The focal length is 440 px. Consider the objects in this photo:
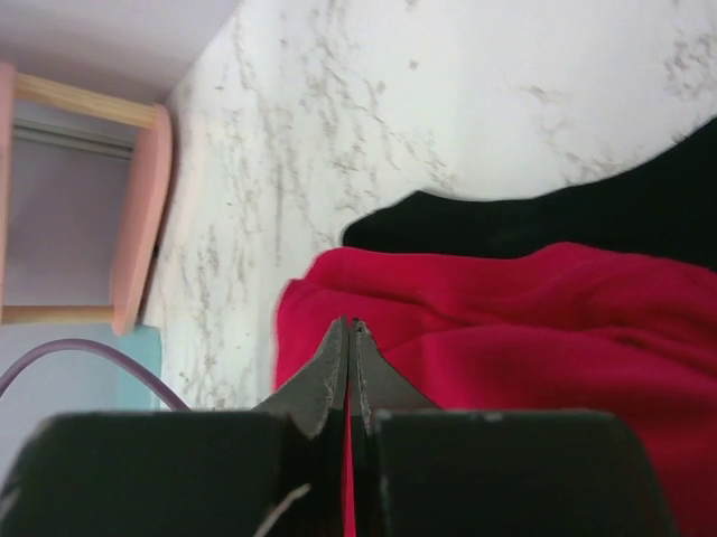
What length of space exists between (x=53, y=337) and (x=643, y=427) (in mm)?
905

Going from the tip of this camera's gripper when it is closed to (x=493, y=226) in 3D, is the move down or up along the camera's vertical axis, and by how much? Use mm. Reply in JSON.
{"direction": "up", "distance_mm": 39}

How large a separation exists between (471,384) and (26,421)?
2.889 ft

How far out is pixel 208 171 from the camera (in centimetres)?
48.7

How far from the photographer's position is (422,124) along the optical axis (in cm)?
22.9

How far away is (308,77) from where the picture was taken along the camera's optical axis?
32.5cm

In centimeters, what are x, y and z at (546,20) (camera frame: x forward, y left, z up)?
(17.7, -7.8, 10.2)

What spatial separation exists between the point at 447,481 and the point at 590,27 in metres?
0.188

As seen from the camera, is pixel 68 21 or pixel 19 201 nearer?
pixel 68 21

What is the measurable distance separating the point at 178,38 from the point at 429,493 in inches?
23.20

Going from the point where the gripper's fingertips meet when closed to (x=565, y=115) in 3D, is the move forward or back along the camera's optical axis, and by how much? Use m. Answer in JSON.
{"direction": "forward", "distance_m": 0.020}

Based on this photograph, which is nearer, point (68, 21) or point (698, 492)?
point (698, 492)

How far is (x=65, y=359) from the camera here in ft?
2.575

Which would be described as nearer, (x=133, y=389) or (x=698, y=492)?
(x=698, y=492)

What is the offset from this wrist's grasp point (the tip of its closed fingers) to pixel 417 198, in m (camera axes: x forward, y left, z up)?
(0.077, -0.033, 0.057)

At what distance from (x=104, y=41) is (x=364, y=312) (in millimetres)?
525

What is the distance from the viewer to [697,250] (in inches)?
5.10

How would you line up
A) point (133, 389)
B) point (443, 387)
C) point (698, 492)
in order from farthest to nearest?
point (133, 389), point (443, 387), point (698, 492)

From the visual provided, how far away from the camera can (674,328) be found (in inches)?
4.64

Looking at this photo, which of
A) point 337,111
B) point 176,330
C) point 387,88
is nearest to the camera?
point 387,88

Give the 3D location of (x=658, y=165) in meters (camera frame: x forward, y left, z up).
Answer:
(0.142, -0.099, 0.034)

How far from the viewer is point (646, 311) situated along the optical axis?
121 millimetres

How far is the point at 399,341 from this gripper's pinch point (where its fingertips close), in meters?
0.028

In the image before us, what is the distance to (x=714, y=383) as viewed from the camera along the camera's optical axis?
112 millimetres

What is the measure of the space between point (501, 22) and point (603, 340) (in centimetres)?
14.8

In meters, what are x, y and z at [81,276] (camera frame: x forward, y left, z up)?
(0.804, 0.510, -0.013)

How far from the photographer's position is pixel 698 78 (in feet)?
0.446
